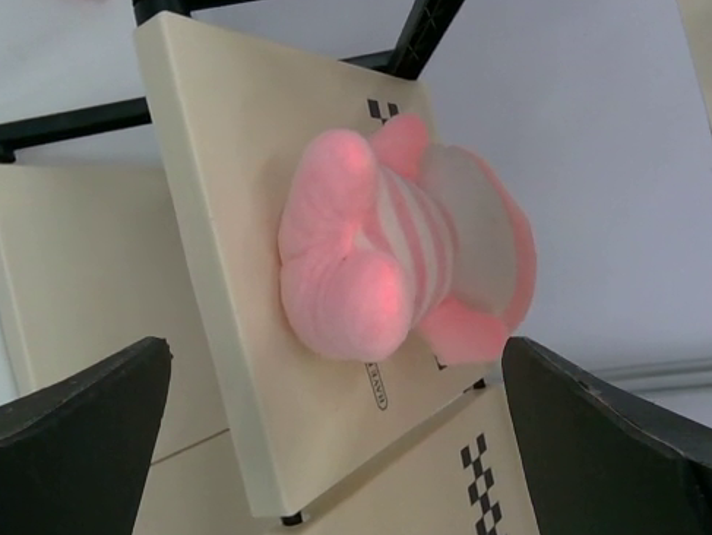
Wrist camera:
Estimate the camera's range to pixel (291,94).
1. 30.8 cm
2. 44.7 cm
1
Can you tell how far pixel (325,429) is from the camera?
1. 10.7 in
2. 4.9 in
1
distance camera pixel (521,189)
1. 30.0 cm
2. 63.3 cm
2
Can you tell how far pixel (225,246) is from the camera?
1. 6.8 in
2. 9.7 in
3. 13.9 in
2
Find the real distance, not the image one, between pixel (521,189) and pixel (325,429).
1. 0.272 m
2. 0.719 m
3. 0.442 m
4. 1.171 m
3
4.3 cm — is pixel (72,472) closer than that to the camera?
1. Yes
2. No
2
